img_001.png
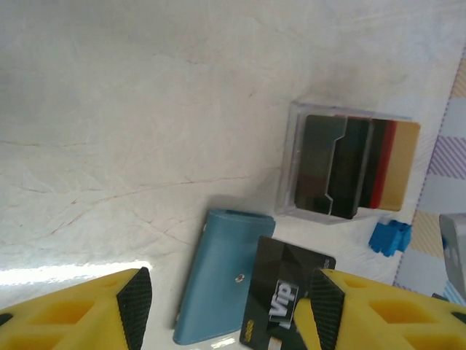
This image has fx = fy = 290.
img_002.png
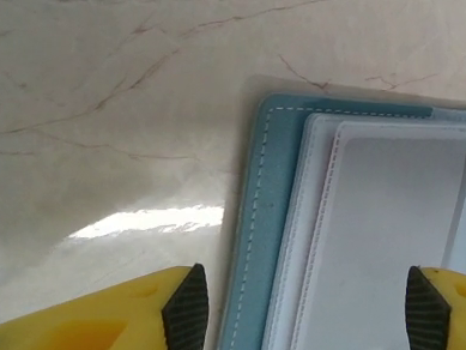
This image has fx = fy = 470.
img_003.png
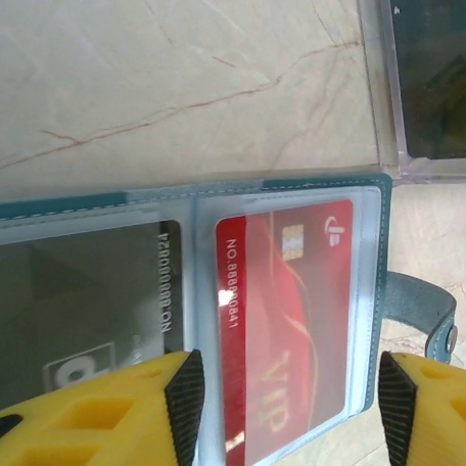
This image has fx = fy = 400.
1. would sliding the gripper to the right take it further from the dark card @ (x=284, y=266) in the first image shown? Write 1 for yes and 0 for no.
0
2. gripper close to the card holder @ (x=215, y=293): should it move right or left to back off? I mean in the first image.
right
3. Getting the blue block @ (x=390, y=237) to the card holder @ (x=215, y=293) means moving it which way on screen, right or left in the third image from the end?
left
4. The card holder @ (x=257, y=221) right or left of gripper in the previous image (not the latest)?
left
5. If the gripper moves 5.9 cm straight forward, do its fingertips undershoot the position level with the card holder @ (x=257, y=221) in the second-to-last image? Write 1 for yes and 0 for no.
0
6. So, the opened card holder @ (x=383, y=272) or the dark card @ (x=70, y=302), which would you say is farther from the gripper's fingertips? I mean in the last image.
opened card holder
